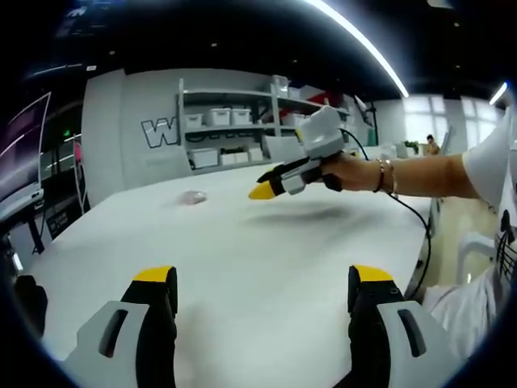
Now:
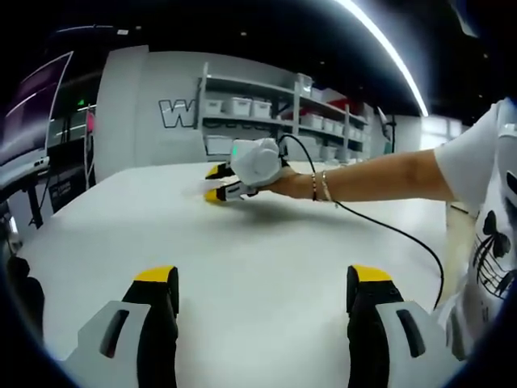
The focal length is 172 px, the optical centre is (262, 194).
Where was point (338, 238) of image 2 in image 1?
[299, 226]
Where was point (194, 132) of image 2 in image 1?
[178, 148]
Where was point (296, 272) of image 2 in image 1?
[247, 260]
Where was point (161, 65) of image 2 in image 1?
[139, 86]
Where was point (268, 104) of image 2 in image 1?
[247, 111]
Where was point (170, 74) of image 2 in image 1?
[149, 95]
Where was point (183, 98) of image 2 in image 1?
[164, 116]
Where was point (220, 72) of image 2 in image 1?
[197, 86]
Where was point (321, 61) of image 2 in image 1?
[293, 59]
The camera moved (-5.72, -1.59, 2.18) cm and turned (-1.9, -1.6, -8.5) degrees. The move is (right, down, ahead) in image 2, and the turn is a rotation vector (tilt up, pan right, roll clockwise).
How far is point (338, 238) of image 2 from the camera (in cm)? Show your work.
In image 1: (299, 226)
Lens distortion: too large to triangulate
Estimated depth ≈ 23.0 cm
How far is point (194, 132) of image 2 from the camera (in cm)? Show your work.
In image 1: (178, 148)
Lens distortion: too large to triangulate
Estimated depth ≈ 133.2 cm
